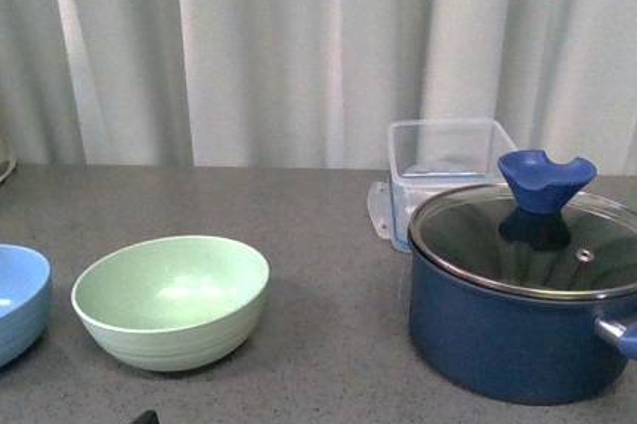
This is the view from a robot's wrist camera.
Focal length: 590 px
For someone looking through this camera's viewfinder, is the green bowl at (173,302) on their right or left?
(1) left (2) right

1

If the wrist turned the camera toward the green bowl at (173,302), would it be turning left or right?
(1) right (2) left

2

